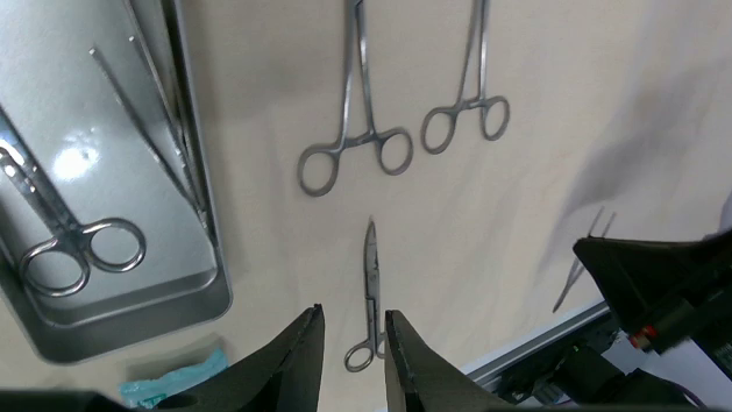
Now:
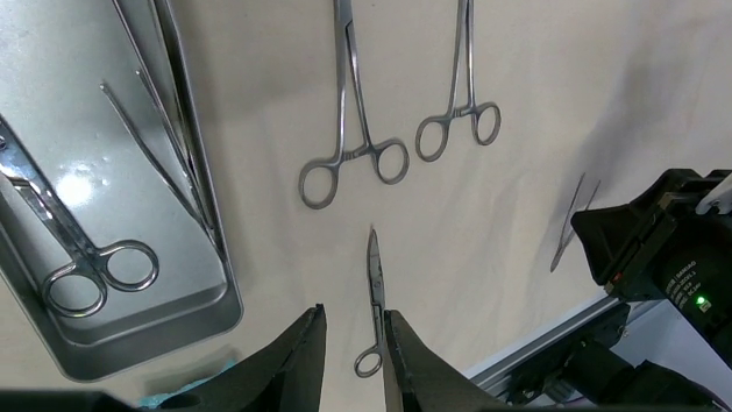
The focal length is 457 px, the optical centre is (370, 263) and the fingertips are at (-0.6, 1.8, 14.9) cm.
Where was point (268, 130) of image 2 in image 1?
[268, 112]
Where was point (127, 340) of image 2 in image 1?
[109, 322]
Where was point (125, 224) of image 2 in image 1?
[111, 200]
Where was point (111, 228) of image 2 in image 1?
[96, 204]
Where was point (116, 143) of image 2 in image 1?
[105, 114]
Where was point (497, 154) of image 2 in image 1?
[503, 150]
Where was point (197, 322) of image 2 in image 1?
[183, 308]
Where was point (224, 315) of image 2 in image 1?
[212, 302]
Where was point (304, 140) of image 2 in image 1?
[305, 123]
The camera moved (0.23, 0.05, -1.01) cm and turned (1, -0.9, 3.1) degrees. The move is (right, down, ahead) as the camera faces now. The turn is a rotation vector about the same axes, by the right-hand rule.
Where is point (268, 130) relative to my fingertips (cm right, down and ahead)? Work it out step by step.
Same point in image 1: (268, 112)
Lens distortion: small
With the camera's turn undone = (268, 112) rotated by (-1, 0.9, -3.1) degrees = (268, 127)
Shift in y = 127 - 130 = -3 px, too small to triangulate
Depth by eye ≈ 23.4 cm
Right of the camera = (x - centre x) × depth / focal length = (268 - 370) × 23.4 / 457 = -5.2 cm
Down from the camera = (y - centre y) × depth / focal length = (130 - 263) × 23.4 / 457 = -6.8 cm
Offset = (right, down, depth) - fingertips = (-5.2, -6.8, 23.4) - (-0.6, 1.8, 14.9) = (-4.6, -8.6, 8.5) cm
Would closing now pinch that exact spot? no
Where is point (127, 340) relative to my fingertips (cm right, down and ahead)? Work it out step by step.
Same point in image 1: (109, 322)
Lens distortion: small
With the camera's turn undone = (109, 322) rotated by (-1, 0.9, -3.1) degrees = (122, 343)
Shift in x = 122 - 127 = -5 px, too small to triangulate
Depth by eye ≈ 24.1 cm
Right of the camera ≈ -13.0 cm
Down from the camera ≈ 4.1 cm
Offset = (right, down, depth) - fingertips = (-13.0, 4.1, 24.1) - (-0.6, 1.8, 14.9) = (-12.4, 2.3, 9.2) cm
Would closing now pinch that exact spot? no
